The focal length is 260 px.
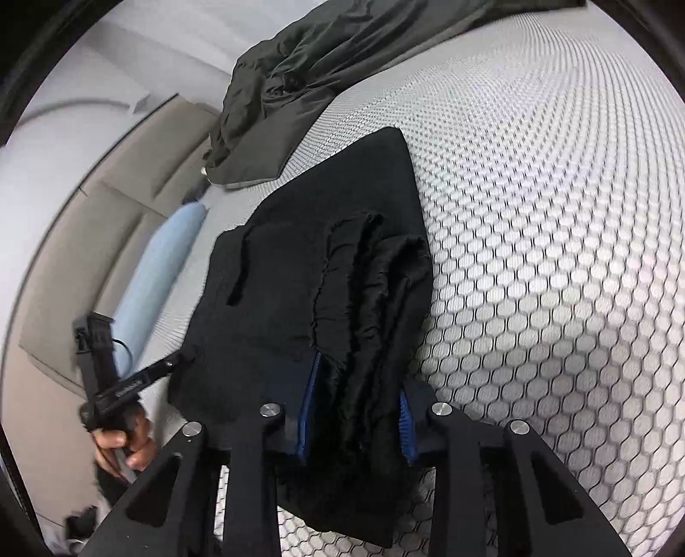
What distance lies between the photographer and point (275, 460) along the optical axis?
6.6 centimetres

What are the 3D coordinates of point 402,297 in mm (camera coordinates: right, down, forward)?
(28, 3, 149)

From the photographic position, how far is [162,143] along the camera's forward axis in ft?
3.907

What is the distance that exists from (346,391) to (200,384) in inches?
7.26

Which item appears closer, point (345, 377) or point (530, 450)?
point (530, 450)

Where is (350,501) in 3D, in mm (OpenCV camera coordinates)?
(-1, 102, 100)

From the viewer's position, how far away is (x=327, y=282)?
0.156 meters

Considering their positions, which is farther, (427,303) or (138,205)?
(138,205)

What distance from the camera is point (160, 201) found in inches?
46.74

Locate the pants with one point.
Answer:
(308, 266)

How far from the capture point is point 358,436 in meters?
0.112

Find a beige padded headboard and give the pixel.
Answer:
(107,214)

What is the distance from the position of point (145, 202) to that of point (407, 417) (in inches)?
67.14

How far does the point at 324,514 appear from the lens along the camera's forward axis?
9.6 cm

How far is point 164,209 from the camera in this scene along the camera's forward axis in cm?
120.1

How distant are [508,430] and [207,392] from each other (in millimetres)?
241

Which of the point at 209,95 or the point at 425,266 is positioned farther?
the point at 209,95

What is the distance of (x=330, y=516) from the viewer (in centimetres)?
9.6
